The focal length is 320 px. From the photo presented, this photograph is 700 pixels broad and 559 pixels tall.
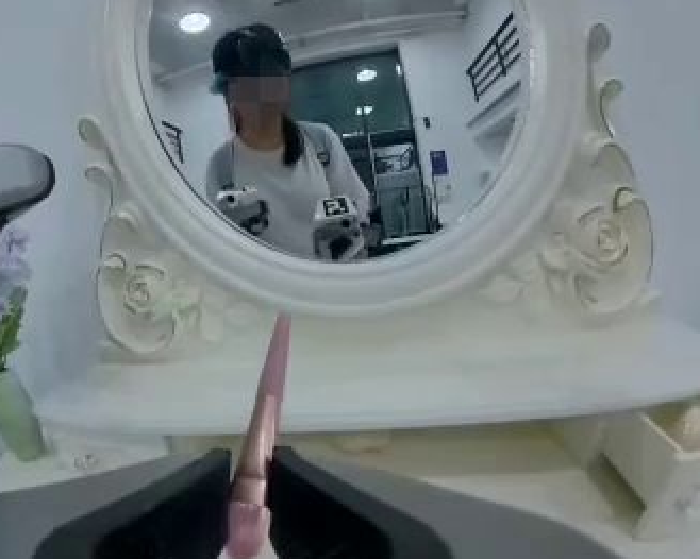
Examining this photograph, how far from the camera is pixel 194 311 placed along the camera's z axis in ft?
1.09

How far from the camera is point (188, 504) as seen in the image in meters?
0.07

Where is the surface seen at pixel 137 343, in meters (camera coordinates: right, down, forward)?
(-0.261, 0.080, 0.336)

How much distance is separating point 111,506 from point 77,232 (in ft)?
1.46

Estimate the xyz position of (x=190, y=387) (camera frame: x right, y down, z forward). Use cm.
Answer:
(-15.8, 11.2, 28.7)

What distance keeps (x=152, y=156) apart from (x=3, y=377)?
1.086ft

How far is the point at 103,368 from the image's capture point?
1.115ft

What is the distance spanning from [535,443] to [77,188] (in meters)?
0.62

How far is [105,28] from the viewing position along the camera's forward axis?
266mm

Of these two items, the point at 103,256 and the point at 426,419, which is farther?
the point at 103,256

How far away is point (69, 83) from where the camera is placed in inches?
11.41

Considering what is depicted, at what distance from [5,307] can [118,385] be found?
15.3cm

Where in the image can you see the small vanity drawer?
(686,447)

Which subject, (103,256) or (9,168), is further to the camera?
(103,256)

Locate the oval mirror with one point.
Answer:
(309, 75)

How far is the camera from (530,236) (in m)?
0.32

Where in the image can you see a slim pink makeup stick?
[260,415]

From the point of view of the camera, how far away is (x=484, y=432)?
0.33 metres

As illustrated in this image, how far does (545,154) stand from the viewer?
0.30 meters

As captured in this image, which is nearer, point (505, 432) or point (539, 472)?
point (539, 472)
